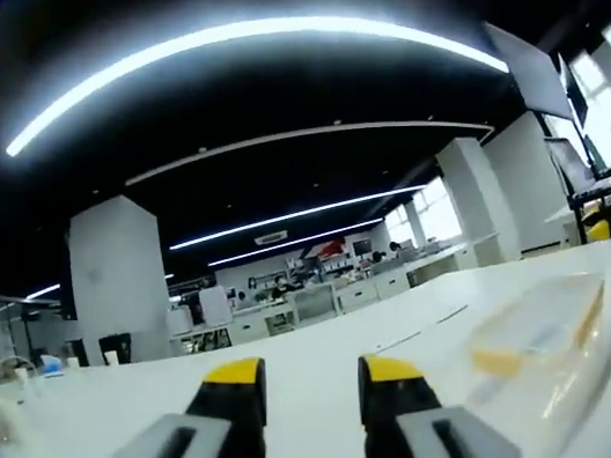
> what depth is the white table located at column 314, row 362 at
Use a full sentence.
The white table located at column 314, row 362 is at a depth of 0.51 metres.
